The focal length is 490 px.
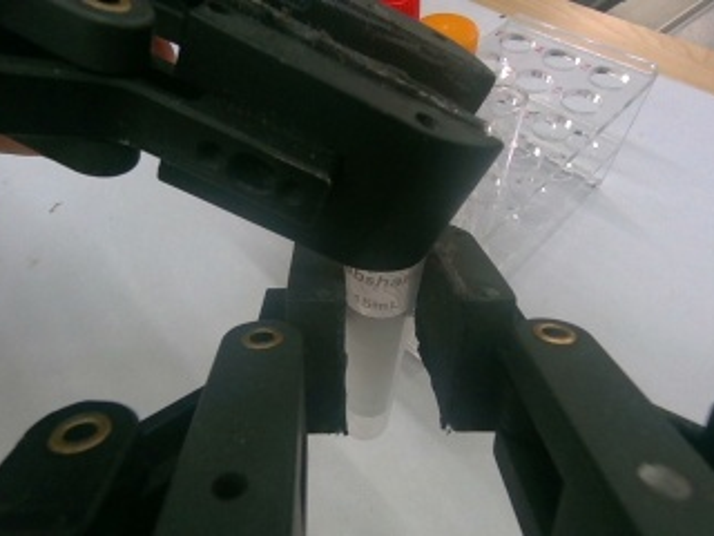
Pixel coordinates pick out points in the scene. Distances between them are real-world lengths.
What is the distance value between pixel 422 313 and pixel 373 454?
0.384 feet

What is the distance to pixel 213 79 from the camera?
5.6cm

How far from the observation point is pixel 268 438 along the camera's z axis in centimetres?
5.3

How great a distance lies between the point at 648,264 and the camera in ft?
0.803

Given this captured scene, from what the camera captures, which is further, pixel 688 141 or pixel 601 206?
pixel 688 141

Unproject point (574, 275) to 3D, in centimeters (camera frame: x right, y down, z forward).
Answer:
(10.7, 0.4, 24.2)

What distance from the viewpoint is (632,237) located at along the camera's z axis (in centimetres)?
25.6

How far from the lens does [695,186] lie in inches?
10.94

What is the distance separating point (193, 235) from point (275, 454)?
0.754ft

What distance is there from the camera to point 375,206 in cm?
6.4

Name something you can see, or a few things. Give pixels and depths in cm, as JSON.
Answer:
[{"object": "tube", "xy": [378, 342], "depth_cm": 10.3}]

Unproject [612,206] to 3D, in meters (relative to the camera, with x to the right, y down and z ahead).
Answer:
(0.141, -0.034, 0.270)

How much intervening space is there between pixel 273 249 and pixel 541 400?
20.6 cm

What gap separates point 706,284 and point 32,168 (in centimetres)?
38.5

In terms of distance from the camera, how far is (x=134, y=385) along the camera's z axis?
0.210m

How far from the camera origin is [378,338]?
0.102m

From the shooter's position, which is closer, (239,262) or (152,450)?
(152,450)
